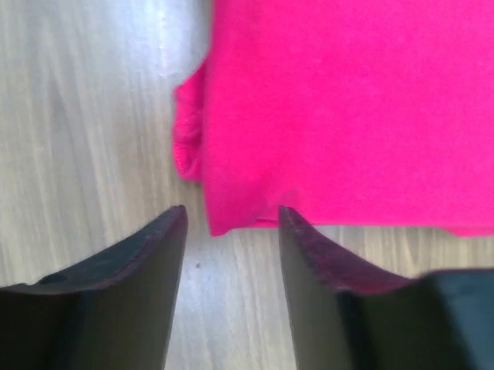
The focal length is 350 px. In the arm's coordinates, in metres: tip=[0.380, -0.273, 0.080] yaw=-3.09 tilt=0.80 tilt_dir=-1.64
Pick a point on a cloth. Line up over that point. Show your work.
Cloth: at (355, 95)
Where the gripper would land: (227, 202)
Gap right in the picture: about 0.066 m
Gap up in the picture: about 0.054 m
Picture right, in the arm's axes = (cos(yaw), sin(yaw)) = (cos(-3.09), sin(-3.09)) = (-0.999, -0.052)
Picture up, in the arm's axes = (-sin(yaw), cos(yaw)) = (0.052, -0.999)
Move = gap right * picture right + gap up * picture up = 0.066 * (-0.999, -0.052) + 0.054 * (0.052, -0.999) = (-0.063, -0.057) m
Target = tip + move = (0.380, -0.273) + (-0.063, -0.057) = (0.317, -0.330) m
Length of the move = sqrt((-0.063)^2 + (-0.057)^2) = 0.085 m
Lined up to begin with (within 0.02 m)? 0.085 >= 0.02, so no
